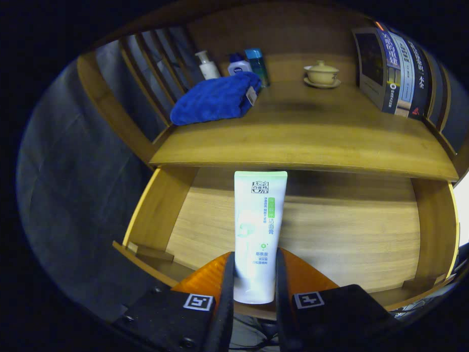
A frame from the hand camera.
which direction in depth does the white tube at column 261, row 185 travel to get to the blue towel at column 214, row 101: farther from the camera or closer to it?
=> farther
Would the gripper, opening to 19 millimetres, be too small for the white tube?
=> Yes.
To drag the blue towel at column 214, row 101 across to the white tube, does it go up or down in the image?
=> down
